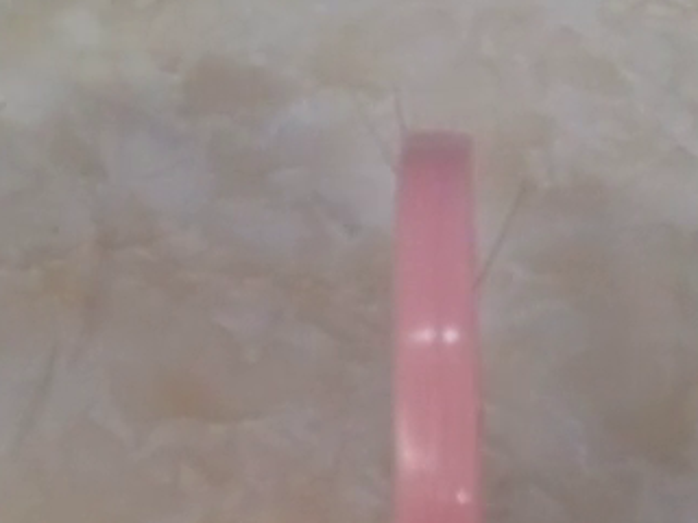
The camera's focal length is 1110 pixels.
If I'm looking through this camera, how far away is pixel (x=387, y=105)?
34.4 cm.

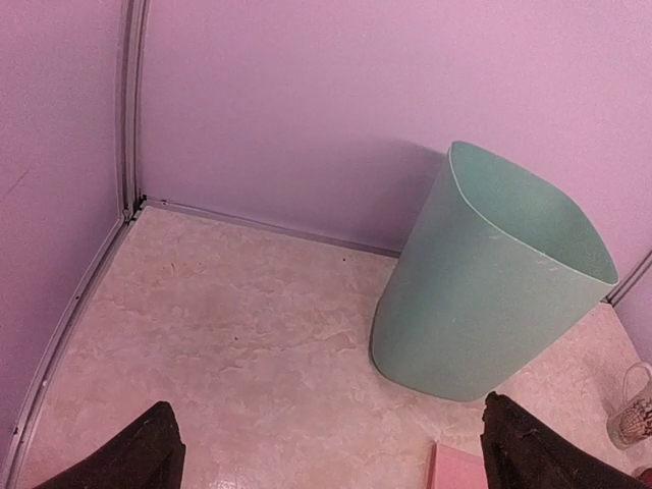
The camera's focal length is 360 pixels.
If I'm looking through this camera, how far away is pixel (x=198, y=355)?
38.8 cm.

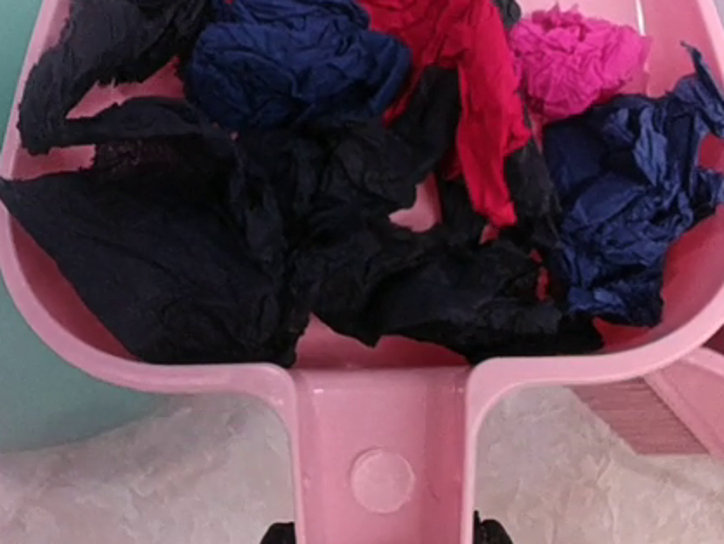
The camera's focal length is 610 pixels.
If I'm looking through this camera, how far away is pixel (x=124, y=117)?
9.3 cm.

